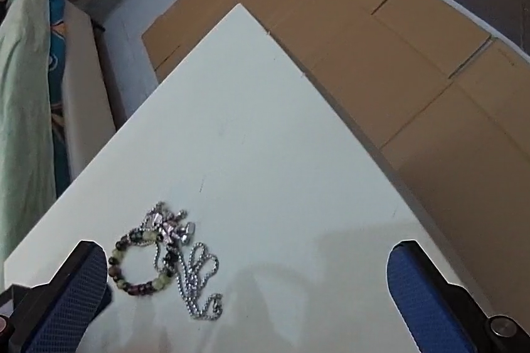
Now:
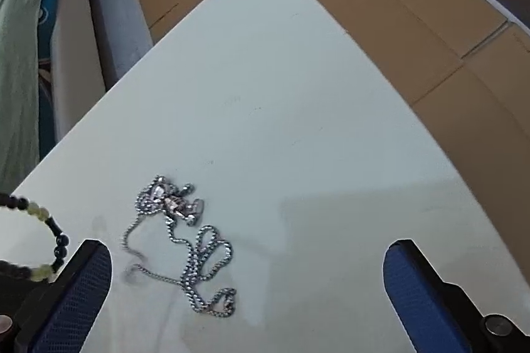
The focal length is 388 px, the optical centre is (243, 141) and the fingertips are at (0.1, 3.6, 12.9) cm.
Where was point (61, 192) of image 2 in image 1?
[78, 224]
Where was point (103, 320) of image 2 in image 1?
[111, 329]
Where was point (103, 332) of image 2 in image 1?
[112, 342]
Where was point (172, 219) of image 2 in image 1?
[171, 240]
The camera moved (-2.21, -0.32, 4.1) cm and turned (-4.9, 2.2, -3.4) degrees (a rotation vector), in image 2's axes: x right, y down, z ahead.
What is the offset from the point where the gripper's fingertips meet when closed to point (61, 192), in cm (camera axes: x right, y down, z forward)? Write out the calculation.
Match in image 1: (78, 224)
Lens distortion: too large to triangulate
Estimated depth ≈ 30.7 cm
Right of the camera ≈ -15.8 cm
Down from the camera ≈ 4.4 cm
Offset = (right, down, depth) − fingertips = (-15.8, 4.4, 30.7) − (0.1, 3.6, 12.9) = (-15.9, 0.8, 17.8) cm
Between the fingers? no
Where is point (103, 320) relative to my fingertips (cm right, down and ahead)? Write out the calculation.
Match in image 1: (111, 329)
Lens distortion: too large to triangulate
Estimated depth ≈ 23.2 cm
Right of the camera ≈ -9.6 cm
Down from the camera ≈ 12.2 cm
Offset = (right, down, depth) − fingertips = (-9.6, 12.2, 23.2) − (0.1, 3.6, 12.9) = (-9.7, 8.6, 10.3) cm
Between the fingers? no
